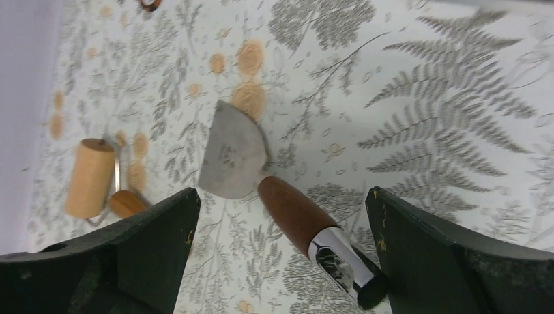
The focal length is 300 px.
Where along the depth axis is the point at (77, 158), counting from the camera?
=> 34.6 cm
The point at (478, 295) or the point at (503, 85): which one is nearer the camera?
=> The point at (478, 295)
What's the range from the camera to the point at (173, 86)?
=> 32.2 cm
